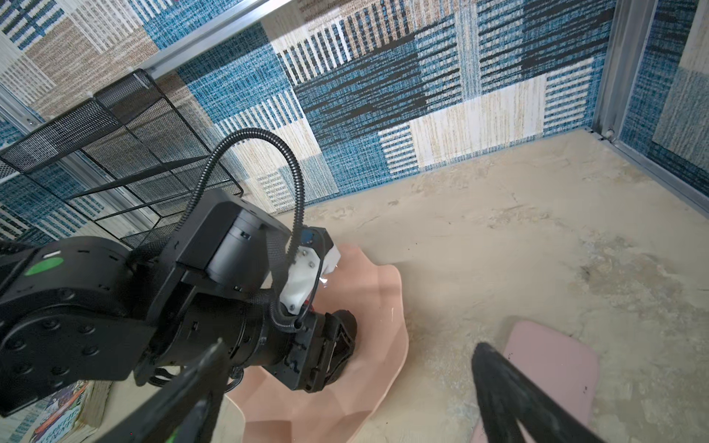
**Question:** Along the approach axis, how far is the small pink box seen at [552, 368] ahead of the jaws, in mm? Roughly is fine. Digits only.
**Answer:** 83

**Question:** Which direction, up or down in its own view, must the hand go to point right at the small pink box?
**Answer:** down

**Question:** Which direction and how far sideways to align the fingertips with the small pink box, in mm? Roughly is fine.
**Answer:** right by 188

